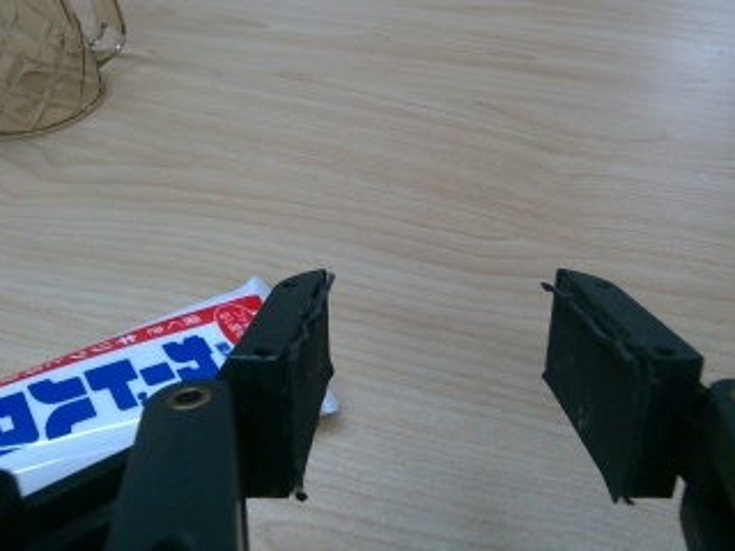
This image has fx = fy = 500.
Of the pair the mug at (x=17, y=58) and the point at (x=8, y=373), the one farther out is the mug at (x=17, y=58).
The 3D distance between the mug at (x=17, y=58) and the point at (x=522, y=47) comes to 11 inches.
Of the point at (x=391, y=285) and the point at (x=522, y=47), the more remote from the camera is the point at (x=522, y=47).
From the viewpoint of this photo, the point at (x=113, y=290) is 8 inches away.
